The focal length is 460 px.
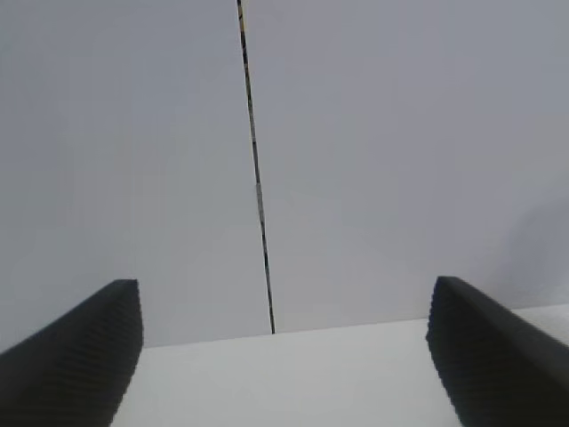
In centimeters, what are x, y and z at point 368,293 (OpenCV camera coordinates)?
(9.1, 10.6, 53.5)

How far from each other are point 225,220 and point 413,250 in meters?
0.212

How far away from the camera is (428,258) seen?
52.2cm

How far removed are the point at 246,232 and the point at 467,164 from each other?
23.9 centimetres

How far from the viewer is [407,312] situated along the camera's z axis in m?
0.553

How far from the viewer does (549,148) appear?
479mm

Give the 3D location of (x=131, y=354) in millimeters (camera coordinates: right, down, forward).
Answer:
(-40, 38, 115)

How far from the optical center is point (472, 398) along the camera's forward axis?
10.0cm

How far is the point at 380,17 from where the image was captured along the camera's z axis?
1.326 feet

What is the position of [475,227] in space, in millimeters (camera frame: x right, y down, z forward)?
(204, 28, 510)

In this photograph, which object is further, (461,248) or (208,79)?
(461,248)

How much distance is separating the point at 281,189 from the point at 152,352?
0.250 metres

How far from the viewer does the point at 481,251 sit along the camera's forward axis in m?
0.525

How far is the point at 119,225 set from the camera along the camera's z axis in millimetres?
472

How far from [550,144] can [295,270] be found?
0.297 metres

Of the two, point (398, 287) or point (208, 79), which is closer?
point (208, 79)

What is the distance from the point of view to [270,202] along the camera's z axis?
0.472m

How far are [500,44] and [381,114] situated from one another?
0.122 m

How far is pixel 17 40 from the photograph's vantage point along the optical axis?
1.290 feet

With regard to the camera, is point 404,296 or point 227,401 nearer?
point 227,401

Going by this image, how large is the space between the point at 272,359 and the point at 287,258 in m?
0.114
